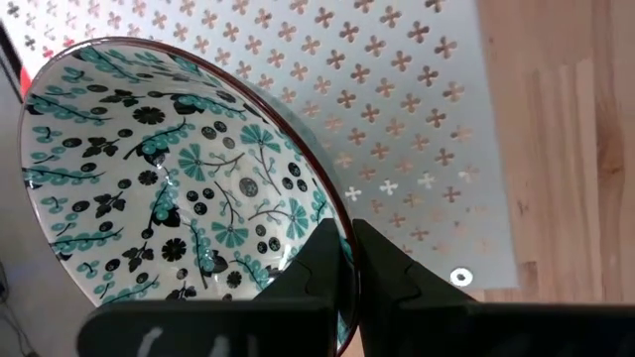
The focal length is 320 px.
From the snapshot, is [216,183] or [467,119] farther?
[467,119]

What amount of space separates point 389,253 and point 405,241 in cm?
22.4

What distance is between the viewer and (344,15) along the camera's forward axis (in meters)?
0.23

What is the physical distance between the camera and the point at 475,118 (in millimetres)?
244

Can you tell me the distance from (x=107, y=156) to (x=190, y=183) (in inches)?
1.38

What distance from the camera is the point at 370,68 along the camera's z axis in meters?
0.24

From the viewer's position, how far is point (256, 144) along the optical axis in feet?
0.43

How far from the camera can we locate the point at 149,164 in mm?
144

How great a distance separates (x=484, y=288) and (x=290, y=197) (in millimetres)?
241

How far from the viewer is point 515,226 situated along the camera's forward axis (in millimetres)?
265

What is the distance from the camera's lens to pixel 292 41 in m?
0.24

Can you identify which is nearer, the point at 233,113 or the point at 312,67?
the point at 233,113

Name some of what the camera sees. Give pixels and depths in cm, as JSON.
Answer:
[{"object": "patterned bowl", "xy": [170, 188], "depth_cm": 14.9}]

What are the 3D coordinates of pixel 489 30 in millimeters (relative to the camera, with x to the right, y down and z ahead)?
(120, -107, 226)

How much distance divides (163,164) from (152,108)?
0.03 metres

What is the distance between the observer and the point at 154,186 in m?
0.15

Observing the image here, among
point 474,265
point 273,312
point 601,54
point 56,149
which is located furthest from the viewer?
point 474,265

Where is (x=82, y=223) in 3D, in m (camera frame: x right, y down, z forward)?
(-0.099, 0.018, 0.133)
